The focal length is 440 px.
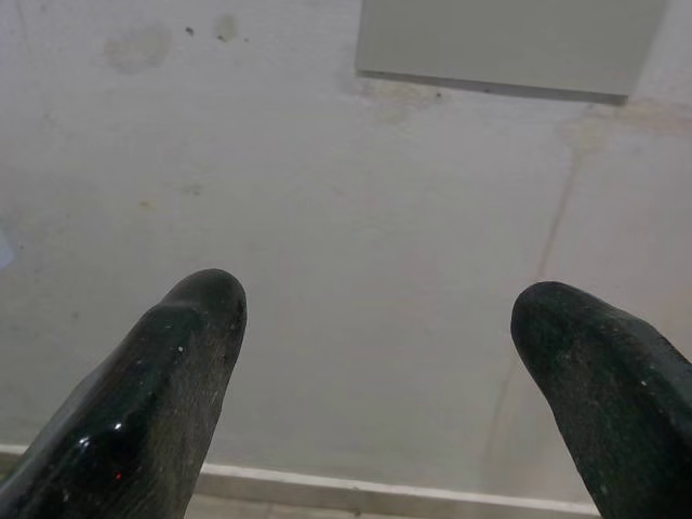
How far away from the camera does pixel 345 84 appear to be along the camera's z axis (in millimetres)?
502

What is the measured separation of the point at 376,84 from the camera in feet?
1.639

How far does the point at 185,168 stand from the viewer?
57.1 cm

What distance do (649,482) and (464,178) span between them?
515 millimetres

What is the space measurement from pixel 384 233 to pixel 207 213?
0.243 meters

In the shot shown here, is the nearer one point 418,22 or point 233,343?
point 233,343

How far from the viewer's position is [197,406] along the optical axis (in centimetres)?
7.4

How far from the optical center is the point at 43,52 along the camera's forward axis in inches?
20.16

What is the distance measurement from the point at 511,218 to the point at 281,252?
0.314 metres

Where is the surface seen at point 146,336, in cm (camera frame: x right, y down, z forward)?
(-3.2, 1.2, 6.9)

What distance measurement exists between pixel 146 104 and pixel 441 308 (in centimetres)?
48.0

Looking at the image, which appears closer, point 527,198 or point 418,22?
point 418,22

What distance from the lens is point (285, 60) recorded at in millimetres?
494

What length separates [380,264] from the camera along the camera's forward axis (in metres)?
0.622

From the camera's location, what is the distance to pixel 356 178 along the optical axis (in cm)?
55.9

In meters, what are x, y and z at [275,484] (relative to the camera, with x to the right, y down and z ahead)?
(-0.149, 0.458, 0.885)

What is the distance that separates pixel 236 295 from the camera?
0.098m

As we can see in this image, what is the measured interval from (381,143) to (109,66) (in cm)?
33.1

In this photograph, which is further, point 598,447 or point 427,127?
point 427,127

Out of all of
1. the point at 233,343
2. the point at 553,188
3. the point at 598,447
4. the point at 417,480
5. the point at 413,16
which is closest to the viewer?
the point at 598,447

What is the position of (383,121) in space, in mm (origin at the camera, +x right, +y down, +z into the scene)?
(40, -161, 521)

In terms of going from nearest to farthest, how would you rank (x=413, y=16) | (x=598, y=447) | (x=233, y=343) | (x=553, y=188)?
1. (x=598, y=447)
2. (x=233, y=343)
3. (x=413, y=16)
4. (x=553, y=188)
